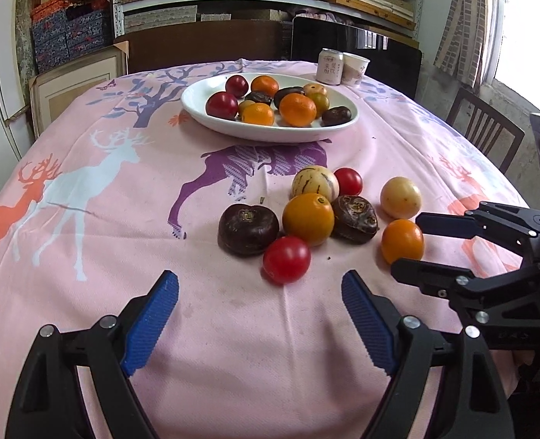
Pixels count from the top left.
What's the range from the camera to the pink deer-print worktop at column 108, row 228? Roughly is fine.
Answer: 16 cm.
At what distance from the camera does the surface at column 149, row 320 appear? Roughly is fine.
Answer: 8 cm.
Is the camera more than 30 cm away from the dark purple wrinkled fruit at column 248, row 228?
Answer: No.
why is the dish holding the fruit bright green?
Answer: the dish is actually white, not green.
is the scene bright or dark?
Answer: fairly bright, with daylight
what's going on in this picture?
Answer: black gripper arms reach over a pink animal-print tablecloth with loose round fruits on it and a white dish of more fruit behind them.
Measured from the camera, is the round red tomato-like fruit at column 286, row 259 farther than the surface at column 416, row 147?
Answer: No.
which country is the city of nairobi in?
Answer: kenya
